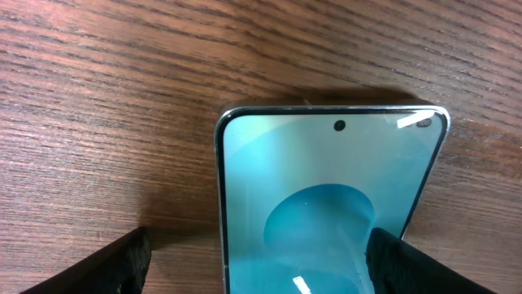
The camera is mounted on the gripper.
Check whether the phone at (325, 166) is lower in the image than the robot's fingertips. no
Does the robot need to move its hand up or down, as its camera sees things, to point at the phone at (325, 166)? up
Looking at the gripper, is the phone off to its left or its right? right
